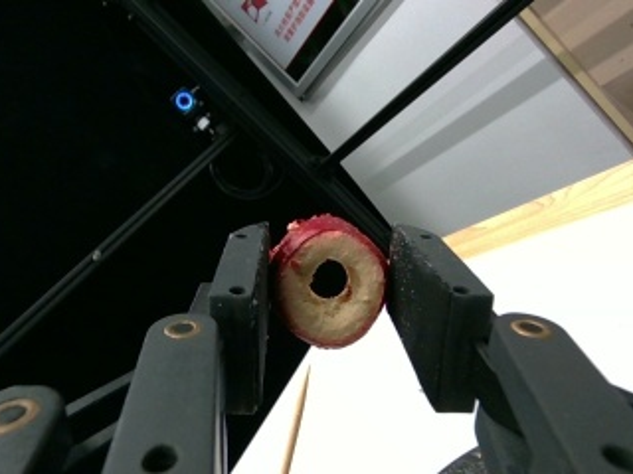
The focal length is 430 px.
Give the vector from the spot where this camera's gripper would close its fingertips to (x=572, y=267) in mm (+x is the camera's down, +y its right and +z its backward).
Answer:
(16, 183, -209)

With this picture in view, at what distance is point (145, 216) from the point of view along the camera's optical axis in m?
1.320

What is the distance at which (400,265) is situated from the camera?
0.102m

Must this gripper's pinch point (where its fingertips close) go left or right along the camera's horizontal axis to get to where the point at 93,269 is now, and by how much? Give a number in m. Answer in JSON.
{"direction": "left", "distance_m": 0.639}

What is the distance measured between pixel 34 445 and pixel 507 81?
1.569 metres

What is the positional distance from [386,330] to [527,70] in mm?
1200

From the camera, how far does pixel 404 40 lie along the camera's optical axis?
1469 mm

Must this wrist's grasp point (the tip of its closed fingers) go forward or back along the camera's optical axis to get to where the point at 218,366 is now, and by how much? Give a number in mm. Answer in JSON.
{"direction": "back", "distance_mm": 51}

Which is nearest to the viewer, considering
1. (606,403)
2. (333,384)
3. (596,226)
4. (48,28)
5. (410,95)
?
(606,403)

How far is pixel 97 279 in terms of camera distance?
1214 mm

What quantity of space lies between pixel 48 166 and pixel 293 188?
828mm

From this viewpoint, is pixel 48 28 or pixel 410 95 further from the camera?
pixel 48 28

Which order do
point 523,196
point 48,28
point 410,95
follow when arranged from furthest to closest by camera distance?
1. point 523,196
2. point 48,28
3. point 410,95

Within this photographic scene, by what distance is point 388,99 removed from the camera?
1625mm

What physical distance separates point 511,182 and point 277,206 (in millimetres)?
853

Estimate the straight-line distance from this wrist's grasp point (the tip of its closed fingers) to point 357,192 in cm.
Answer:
153.8

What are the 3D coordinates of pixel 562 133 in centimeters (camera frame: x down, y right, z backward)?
(-33.2, 78.3, -140.2)

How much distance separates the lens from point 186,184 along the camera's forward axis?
1433 millimetres

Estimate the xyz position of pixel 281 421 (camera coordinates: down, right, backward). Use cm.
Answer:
(22.1, -4.2, -51.0)

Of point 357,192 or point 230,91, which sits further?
point 357,192

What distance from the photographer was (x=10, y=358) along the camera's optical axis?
1.054m

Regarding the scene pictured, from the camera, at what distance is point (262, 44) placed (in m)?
1.716

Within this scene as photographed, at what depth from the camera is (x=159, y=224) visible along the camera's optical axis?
136.2cm

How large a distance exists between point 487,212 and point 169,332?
1.774 metres

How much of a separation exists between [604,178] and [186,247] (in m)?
1.215

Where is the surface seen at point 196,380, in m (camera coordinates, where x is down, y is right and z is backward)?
(0.020, -0.016, -0.058)

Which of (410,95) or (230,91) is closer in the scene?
(410,95)
